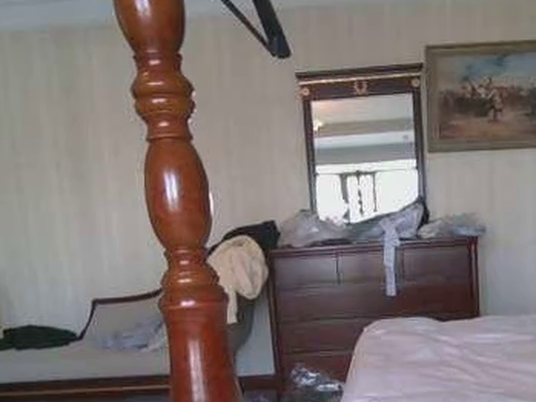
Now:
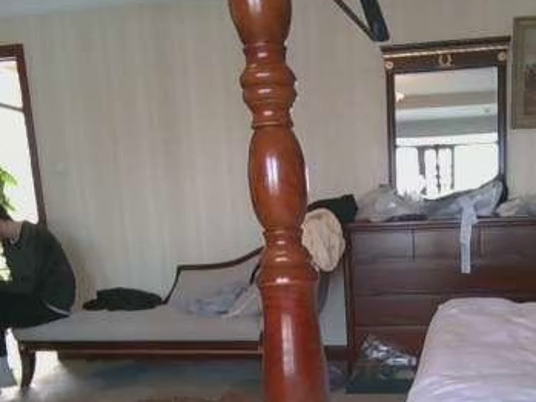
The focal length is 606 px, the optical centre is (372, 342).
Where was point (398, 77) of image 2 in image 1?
[315, 104]
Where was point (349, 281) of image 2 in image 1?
[274, 308]
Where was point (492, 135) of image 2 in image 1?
[411, 161]
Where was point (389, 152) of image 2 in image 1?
[309, 178]
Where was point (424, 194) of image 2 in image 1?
[346, 218]
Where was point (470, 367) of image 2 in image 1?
[395, 387]
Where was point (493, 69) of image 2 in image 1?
[408, 96]
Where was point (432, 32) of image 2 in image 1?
[346, 60]
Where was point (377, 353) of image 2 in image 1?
[305, 380]
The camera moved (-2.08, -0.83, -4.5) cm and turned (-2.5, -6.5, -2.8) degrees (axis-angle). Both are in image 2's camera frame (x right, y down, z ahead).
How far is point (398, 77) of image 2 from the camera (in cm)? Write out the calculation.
In image 1: (315, 104)
Lens distortion: small
With the camera's turn undone = (315, 104) rotated by (2.5, 6.5, 2.8) degrees = (396, 73)
Shift in y = 73 − 77 = -4 px, too small to triangulate
Depth by eye ≈ 361.1 cm
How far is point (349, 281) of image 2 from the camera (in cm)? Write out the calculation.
In image 1: (274, 308)
Lens distortion: small
With the camera's turn undone = (274, 308) rotated by (2.5, 6.5, 2.8) degrees = (346, 279)
Shift in x = 346 − 349 = -3 px, too small to triangulate
Depth by eye ≈ 344.9 cm
